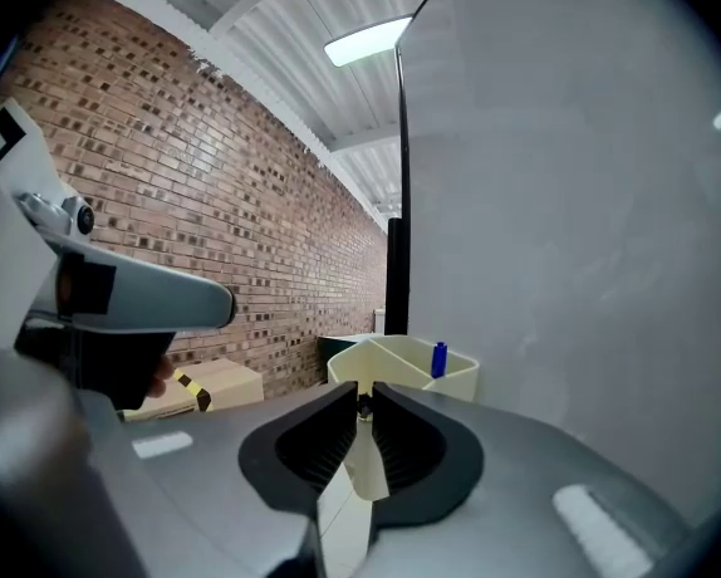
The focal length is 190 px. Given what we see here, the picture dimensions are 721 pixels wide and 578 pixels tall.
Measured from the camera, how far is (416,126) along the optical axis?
23.4cm

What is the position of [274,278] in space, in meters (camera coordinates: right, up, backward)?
(-0.641, 0.080, -1.354)

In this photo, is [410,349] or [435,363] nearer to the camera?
[435,363]

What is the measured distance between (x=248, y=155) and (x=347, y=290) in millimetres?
1744

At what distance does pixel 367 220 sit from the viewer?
2.97m

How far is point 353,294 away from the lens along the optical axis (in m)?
2.54

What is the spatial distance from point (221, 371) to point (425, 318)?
0.88m

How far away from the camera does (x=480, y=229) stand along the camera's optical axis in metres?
0.15

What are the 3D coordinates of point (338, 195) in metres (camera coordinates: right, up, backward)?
(-0.272, 1.128, -2.153)

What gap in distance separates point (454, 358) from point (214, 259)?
1.23 meters

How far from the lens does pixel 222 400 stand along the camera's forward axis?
524 millimetres

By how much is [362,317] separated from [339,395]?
2.74 m

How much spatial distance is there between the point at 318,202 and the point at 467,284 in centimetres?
193.6

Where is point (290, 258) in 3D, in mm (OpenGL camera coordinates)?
(-572, 252, -1504)

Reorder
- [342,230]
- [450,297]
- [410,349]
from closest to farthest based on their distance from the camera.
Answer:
1. [450,297]
2. [410,349]
3. [342,230]

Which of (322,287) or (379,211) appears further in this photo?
(379,211)

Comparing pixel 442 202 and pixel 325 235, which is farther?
pixel 325 235

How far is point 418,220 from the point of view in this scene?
0.762ft

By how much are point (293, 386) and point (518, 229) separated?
1.78m

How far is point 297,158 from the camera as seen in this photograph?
1.47 m

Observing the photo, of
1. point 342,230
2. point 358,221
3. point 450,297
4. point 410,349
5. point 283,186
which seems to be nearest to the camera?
point 450,297

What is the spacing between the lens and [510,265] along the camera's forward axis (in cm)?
12.0

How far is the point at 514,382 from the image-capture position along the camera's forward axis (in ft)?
0.35
